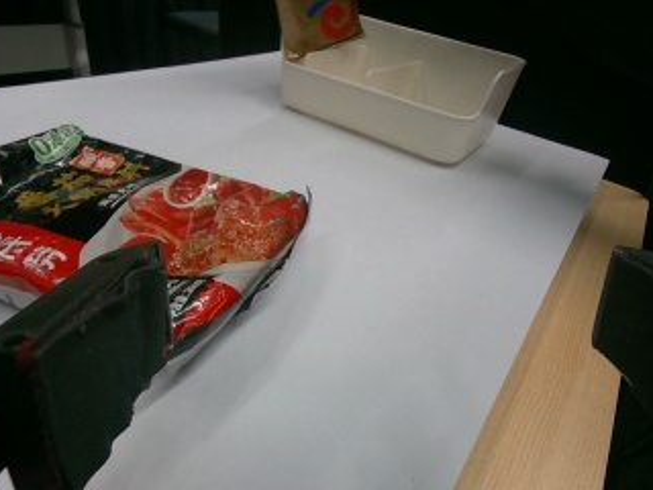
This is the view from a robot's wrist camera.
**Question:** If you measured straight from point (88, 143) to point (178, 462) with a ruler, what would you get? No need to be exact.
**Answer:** 235 mm.

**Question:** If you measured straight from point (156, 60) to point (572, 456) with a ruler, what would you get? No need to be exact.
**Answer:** 2740 mm.

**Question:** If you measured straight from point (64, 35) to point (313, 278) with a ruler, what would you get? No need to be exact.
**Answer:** 1849 mm.

